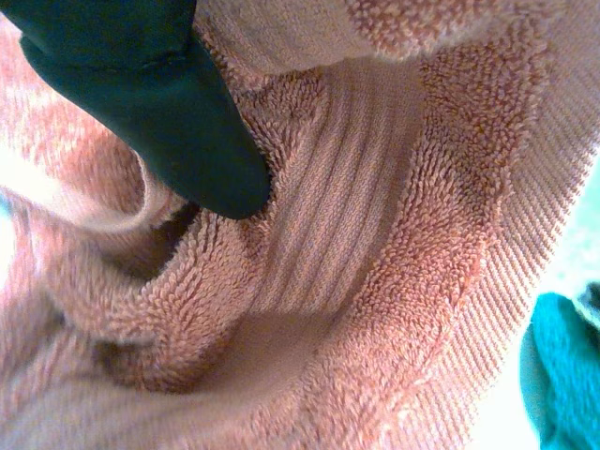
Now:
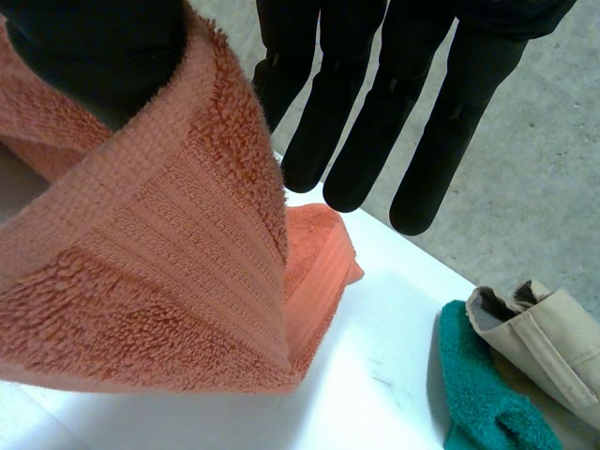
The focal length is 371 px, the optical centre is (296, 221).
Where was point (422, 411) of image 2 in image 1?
[517, 406]
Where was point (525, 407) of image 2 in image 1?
out of view
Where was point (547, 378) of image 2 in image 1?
out of view
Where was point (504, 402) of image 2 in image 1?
out of view
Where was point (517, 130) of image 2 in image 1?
out of view
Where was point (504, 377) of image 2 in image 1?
out of view
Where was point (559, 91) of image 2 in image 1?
out of view
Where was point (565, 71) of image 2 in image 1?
out of view
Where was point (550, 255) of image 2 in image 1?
out of view
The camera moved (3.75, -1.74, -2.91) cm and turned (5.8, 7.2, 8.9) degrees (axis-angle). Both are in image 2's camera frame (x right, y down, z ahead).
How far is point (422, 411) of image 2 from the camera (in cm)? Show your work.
In image 1: (517, 406)
Lens distortion: small
Without the rotation = (517, 406) rotated by (-5.8, -7.2, -8.9) degrees = (495, 407)
Shift in x = 495 - 422 = 73 px
Pixels from centre = 495 - 296 = 199 px
Depth = (focal length × move right - pixels from centre × move ahead) / shift = (371 × 3.75 - 199 × (-2.91)) / 73 = (1391.25 - (-579.09)) / 73 = 1970.34 / 73 = 27.0 cm
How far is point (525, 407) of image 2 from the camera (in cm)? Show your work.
In image 1: out of view, so can't triangulate
Depth by eye ≈ 21.7 cm
